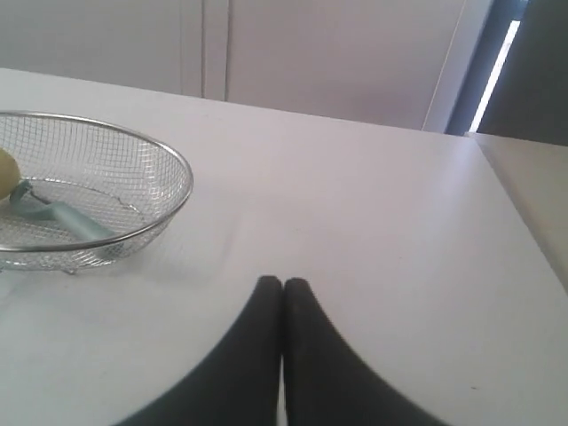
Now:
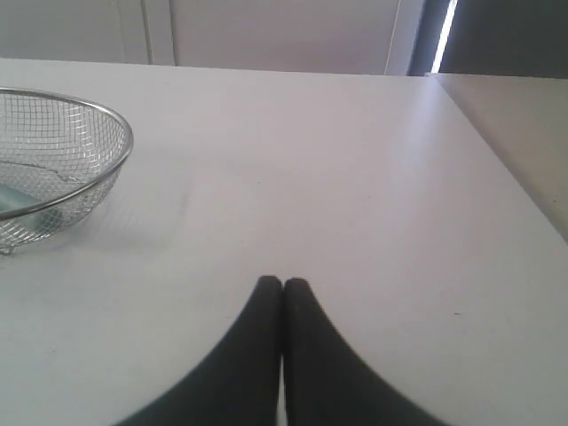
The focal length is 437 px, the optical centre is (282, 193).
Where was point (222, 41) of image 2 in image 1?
[272, 79]
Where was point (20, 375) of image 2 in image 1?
[79, 391]
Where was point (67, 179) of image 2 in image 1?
[127, 208]
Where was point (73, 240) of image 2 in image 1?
[130, 268]
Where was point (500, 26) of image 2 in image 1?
[544, 92]
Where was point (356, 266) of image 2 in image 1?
[383, 325]
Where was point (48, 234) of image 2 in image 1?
[109, 261]
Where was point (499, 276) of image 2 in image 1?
[518, 352]
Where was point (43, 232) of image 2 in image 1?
[105, 260]
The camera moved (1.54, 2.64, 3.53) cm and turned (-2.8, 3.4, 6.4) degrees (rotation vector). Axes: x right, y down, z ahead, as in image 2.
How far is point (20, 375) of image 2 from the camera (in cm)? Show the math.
Match in image 1: (79, 391)
Lens distortion: small
With the camera's turn undone = (79, 391) rotated by (2.8, -3.4, -6.4) degrees = (74, 394)
Disparity in x = 74 − 20 = 54 px
Pixels from centre = 74 − 282 = -208 px
Depth = (focal length × move right − pixels from centre × move ahead) / disparity = (437 × 1.54 − (-208) × 3.53) / 54 = (672.98 − (-734.24)) / 54 = 1407.22 / 54 = 26.1 cm
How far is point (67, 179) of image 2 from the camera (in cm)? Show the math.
Match in image 1: (127, 208)
Lens distortion: small
With the camera's turn undone = (127, 208) rotated by (2.8, -3.4, -6.4) degrees = (99, 206)
Disparity in x = 99 − 67 = 32 px
Pixels from centre = 99 − 282 = -183 px
Depth = (focal length × move right − pixels from centre × move ahead) / disparity = (437 × 1.54 − (-183) × 3.53) / 32 = (672.98 − (-645.99)) / 32 = 1318.97 / 32 = 41.2 cm
